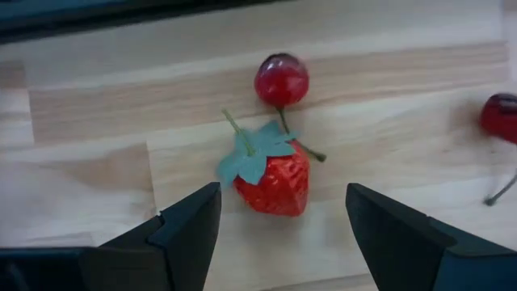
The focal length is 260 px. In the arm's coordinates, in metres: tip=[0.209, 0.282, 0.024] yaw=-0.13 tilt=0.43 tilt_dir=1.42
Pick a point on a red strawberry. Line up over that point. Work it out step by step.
Red strawberry: at (275, 182)
Spot straight below the gripper: (284, 193)
Error right in the picture ≈ -0.005 m
Error up in the picture ≈ 0.005 m
Picture right, in the arm's axes = (cos(yaw), sin(yaw)) = (cos(-0.13), sin(-0.13)) = (0.992, -0.130)
Picture up, in the arm's axes = (-sin(yaw), cos(yaw)) = (0.130, 0.992)
Move = error right × picture right + error up × picture up = -0.005 × (0.992, -0.130) + 0.005 × (0.130, 0.992) = (-0.004, 0.006) m
Goal = tip + move = (0.209, 0.282) + (-0.004, 0.006) = (0.205, 0.288) m
Distance to move = √((-0.004)² + 0.006²) = 0.007 m
Lined up to begin with (within 0.02 m)? 0.007 < 0.02, so yes
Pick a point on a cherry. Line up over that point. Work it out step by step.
Cherry: at (281, 79)
Spot straight below the gripper: (284, 193)
Error right in the picture ≈ -0.001 m
Error up in the picture ≈ 0.047 m
Picture right, in the arm's axes = (cos(yaw), sin(yaw)) = (cos(-0.13), sin(-0.13)) = (0.992, -0.130)
Picture up, in the arm's axes = (-sin(yaw), cos(yaw)) = (0.130, 0.992)
Move = error right × picture right + error up × picture up = -0.001 × (0.992, -0.130) + 0.047 × (0.130, 0.992) = (0.005, 0.047) m
Goal = tip + move = (0.209, 0.282) + (0.005, 0.047) = (0.214, 0.329) m
Distance to move = √(0.005² + 0.047²) = 0.047 m
Lined up to begin with (within 0.02 m)? 0.047 ≥ 0.02, so no
